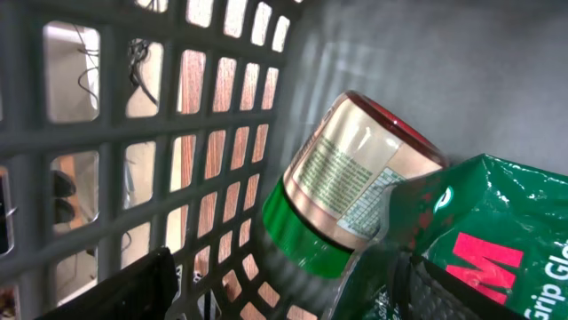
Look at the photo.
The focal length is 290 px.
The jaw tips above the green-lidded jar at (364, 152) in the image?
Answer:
No.
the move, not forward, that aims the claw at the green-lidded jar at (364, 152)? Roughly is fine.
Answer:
Right: 4cm, then up: 2cm.
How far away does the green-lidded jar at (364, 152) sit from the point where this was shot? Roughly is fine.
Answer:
13cm.
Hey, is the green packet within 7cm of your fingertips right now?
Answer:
No.
